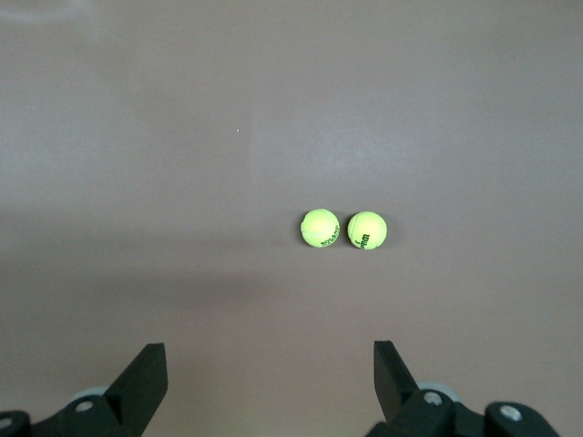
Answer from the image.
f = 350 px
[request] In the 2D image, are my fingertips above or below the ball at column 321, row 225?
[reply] Below.
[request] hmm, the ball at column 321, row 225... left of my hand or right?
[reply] Right.
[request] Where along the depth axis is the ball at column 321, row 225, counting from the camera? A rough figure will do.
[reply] 59 centimetres.
